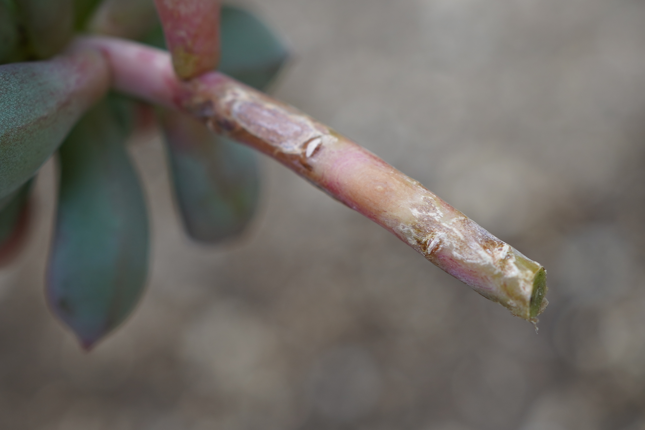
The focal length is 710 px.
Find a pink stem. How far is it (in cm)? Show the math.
Pixel: (336, 173)
Edges: (94, 37), (545, 302)
Size in the image = √((545 - 94)² + (302 - 37)²) = 523 px
Physical size ≈ 5.7 cm
Distance = focal length · physical size / size in the image = 710 · 5.7 / 523 = 7.7 cm
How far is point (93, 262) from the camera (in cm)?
10.2
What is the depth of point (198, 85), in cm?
8.9
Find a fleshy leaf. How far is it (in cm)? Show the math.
Pixel: (97, 229)
Edges: (90, 347), (103, 103)
Size in the image = √((103 - 90)² + (347 - 103)²) = 244 px
Physical size ≈ 3.6 cm
Distance = focal length · physical size / size in the image = 710 · 3.6 / 244 = 10.5 cm
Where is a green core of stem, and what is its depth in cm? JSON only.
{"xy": [538, 292], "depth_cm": 7.0}
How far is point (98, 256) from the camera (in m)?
0.103
